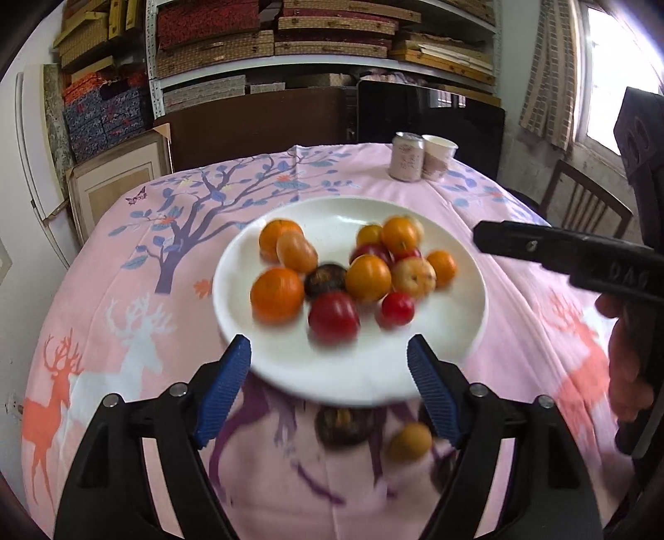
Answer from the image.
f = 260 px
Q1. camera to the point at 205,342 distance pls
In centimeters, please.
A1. Around 20.3 centimeters.

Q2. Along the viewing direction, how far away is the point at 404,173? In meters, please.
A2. Roughly 0.451 meters from the viewpoint.

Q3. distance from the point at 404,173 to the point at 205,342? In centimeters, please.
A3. About 43.8 centimeters, straight-line.

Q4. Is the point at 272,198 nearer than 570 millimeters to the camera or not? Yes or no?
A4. Yes

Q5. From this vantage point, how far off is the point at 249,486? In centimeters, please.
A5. Depth: 12.1 centimeters.

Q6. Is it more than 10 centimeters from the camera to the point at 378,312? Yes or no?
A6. Yes

